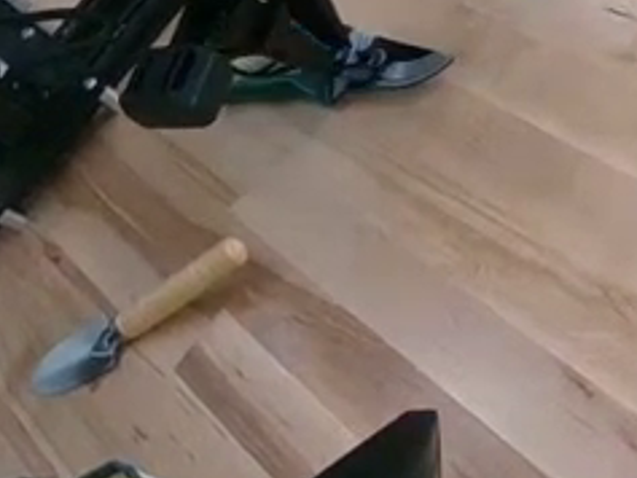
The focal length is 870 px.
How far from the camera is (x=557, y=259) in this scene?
40.2cm

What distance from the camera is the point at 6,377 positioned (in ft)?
1.959

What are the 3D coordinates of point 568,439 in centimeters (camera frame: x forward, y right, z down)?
(35.9, 10.7, 8.7)

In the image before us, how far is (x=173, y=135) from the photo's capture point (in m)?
0.609

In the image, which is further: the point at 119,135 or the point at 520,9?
the point at 119,135

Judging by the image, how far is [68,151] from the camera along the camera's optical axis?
66.8 cm

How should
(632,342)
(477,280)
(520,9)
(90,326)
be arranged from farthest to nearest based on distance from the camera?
(90,326) → (520,9) → (477,280) → (632,342)

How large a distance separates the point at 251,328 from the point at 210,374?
0.109 ft

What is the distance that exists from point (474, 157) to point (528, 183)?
1.55 inches

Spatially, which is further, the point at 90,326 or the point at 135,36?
the point at 135,36

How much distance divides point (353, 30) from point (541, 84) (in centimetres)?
13.3

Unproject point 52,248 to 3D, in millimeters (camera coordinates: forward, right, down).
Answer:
(630, -171, 8)

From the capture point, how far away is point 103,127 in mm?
659

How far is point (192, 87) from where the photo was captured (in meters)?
0.416

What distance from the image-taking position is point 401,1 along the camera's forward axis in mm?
544

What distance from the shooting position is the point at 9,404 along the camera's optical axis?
1.914 ft

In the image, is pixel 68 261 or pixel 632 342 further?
pixel 68 261

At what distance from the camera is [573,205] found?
1.343 ft

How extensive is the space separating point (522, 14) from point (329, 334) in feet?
0.681

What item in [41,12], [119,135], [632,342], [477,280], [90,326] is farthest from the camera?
[41,12]

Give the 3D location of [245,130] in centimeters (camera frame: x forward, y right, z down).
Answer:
(57.2, -4.2, -6.7)

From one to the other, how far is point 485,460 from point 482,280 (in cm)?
9.0

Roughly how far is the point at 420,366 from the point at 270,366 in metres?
0.092
